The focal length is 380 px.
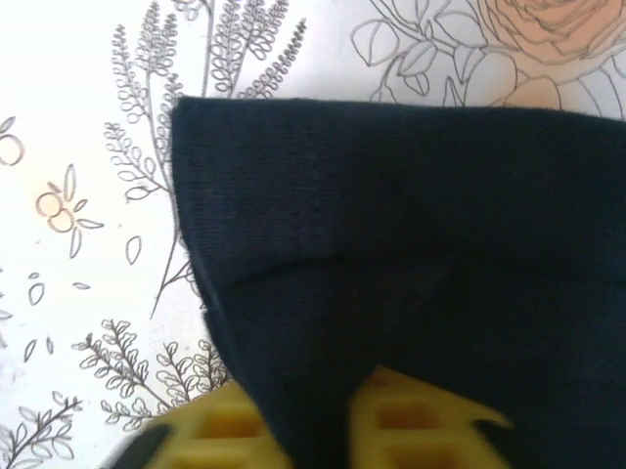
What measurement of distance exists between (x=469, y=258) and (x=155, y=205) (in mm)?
68

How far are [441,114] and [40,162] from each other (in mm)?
81

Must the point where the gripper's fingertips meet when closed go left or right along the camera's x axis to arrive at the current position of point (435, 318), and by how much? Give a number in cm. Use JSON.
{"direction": "right", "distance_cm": 2.5}

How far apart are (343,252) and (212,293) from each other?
29 mm

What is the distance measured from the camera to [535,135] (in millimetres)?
80

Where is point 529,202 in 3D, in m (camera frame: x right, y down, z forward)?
(0.046, -0.007, 0.081)

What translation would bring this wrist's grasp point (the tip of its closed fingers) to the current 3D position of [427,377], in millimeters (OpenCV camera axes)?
(25, -3, -6)

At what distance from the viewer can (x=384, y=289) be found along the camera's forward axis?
0.254ft

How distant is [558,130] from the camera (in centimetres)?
8.1

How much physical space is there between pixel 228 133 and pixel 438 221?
4.6 centimetres

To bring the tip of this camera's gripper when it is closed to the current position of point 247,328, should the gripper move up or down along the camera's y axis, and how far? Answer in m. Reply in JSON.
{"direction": "up", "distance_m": 0.018}

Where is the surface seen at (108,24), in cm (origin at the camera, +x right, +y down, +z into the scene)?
(-3.9, -4.0, 7.2)

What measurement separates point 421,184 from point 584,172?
0.123 ft

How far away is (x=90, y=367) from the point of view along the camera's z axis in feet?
0.286

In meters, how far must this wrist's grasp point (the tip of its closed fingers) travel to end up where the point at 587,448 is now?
0.071

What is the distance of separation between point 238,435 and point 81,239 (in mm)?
51

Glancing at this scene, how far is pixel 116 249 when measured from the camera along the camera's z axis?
8.2 cm

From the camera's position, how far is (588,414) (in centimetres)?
9.2

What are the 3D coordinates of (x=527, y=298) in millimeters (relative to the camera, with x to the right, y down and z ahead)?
(48, 14, 85)

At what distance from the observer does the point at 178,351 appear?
0.290 feet

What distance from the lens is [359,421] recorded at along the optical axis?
0.065 meters

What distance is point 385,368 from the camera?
0.084 meters
